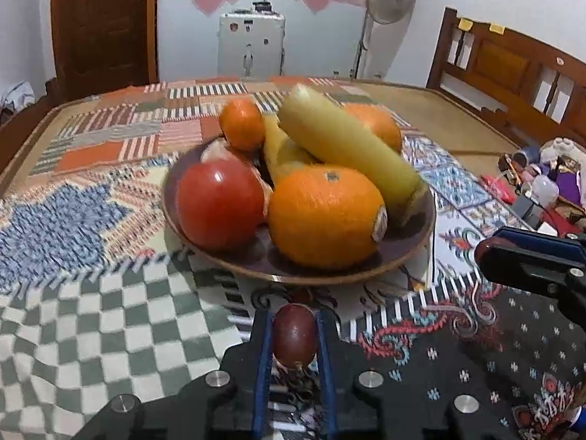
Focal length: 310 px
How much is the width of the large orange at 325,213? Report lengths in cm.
roughly 5.8 cm
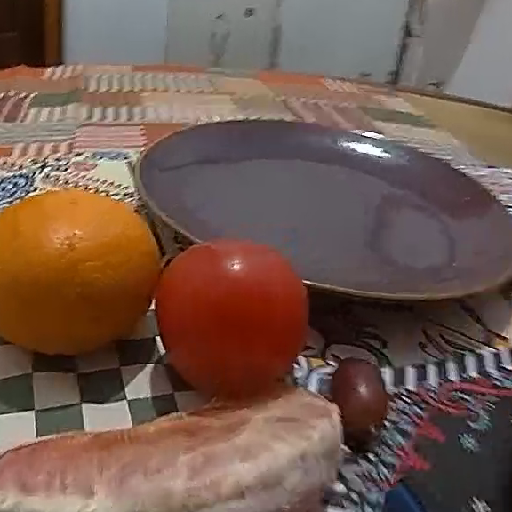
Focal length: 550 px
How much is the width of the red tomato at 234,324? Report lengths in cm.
roughly 4.3 cm
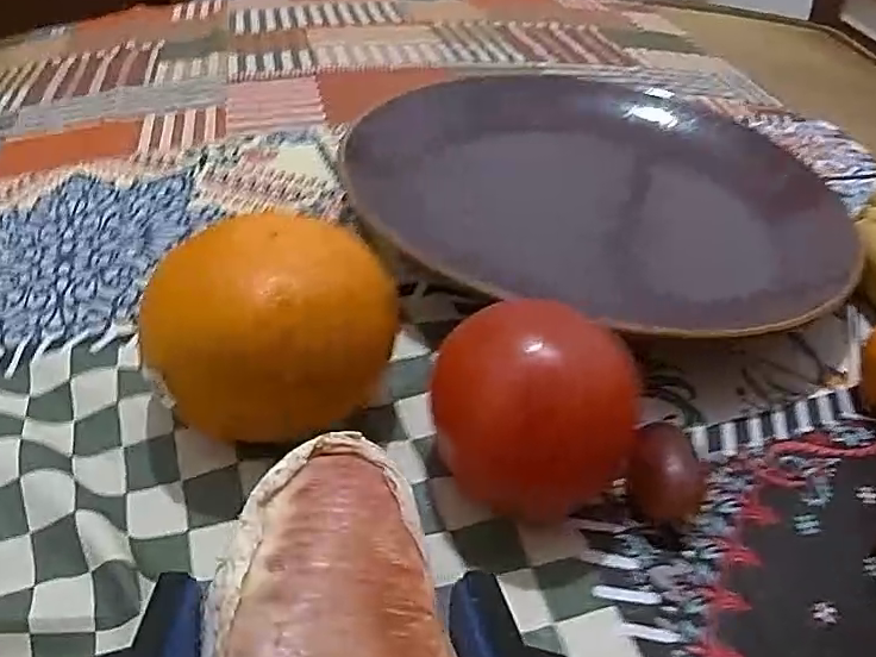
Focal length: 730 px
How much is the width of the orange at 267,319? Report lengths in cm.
roughly 5.9 cm
